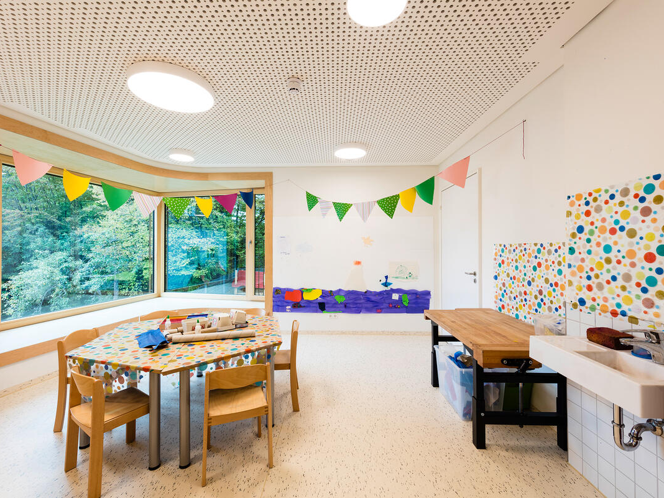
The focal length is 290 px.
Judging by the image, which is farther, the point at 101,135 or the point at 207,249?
the point at 207,249

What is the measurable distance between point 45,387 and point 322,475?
2707 mm

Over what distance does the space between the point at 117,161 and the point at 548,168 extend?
4485mm

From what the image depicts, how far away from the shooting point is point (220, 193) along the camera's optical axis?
183 inches

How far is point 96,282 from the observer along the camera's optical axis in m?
3.83

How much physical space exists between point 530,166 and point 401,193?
1634mm

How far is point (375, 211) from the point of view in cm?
425

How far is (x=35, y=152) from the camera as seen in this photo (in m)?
2.91

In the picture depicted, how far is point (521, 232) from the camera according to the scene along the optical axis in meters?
2.32

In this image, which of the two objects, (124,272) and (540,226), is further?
(124,272)

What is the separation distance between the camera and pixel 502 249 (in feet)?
8.41

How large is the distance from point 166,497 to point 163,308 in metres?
3.26

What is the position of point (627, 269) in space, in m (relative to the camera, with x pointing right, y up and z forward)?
(1.38, -0.10, 1.37)

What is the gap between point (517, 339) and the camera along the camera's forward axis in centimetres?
182

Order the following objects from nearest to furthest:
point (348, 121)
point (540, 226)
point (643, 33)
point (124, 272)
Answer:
1. point (643, 33)
2. point (540, 226)
3. point (348, 121)
4. point (124, 272)

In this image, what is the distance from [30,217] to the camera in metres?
3.00

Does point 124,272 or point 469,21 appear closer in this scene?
point 469,21

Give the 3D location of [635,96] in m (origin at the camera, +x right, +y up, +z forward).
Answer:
(1.37, 0.69, 1.33)

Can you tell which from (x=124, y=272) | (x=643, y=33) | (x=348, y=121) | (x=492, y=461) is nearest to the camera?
(x=643, y=33)

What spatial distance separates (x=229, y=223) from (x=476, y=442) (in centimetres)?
415

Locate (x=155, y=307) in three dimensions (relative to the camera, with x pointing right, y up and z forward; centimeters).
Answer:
(-263, -87, 420)

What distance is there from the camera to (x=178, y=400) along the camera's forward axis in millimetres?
2417

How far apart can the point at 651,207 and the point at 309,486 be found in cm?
210
